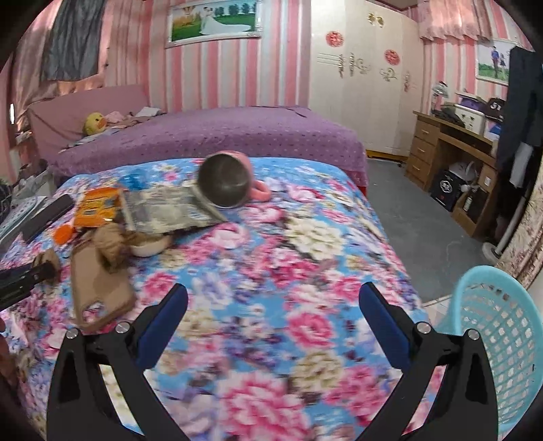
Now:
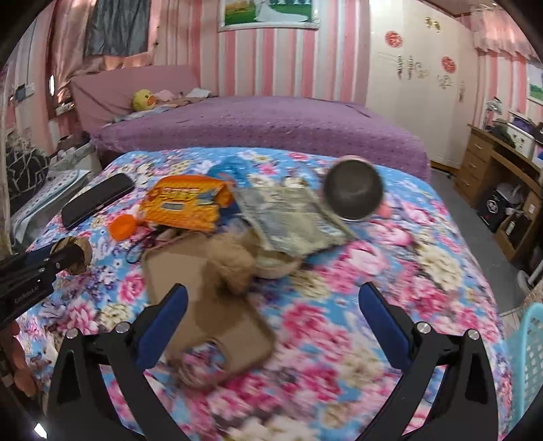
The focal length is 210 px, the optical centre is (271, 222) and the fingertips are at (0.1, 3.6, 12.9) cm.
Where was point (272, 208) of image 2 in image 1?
[145, 203]
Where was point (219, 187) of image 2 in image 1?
[117, 193]
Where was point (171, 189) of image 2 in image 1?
[90, 200]
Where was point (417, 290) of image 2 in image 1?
[275, 260]
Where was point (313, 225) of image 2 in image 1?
[181, 213]
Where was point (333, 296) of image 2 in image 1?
[186, 267]
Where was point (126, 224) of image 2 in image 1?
[65, 232]
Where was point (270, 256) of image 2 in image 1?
[145, 239]
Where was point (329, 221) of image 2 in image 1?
[202, 209]
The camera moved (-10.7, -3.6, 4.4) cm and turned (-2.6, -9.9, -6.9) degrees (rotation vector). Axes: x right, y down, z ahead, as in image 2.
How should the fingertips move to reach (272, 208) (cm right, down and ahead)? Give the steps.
In image 1: (145, 203)
Lens distortion: too large to triangulate
Depth ≈ 19.3 cm
Right of the camera = (x - centre x) × depth / focal length = (272 - 271) × 19.3 / 210 = 0.1 cm
Down from the camera = (y - centre y) × depth / focal length = (208 - 222) × 19.3 / 210 = -1.3 cm
Offset = (right, down, depth) - fingertips = (0.1, -1.3, 19.3) - (0.1, 3.6, 12.9) = (0.0, -4.9, 6.4) cm
If I closed now, would that point be between the fingertips? no
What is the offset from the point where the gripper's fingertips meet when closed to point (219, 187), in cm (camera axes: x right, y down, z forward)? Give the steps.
In image 1: (117, 193)
Lens distortion: too large to triangulate
Depth ≈ 20.8 cm
Right of the camera ≈ -5.4 cm
Down from the camera ≈ -3.6 cm
Offset = (right, down, depth) - fingertips = (-5.4, -3.6, 20.8) - (0.1, 3.6, 12.9) = (-5.5, -7.2, 7.9) cm
If I closed now, would that point be between the fingertips? no
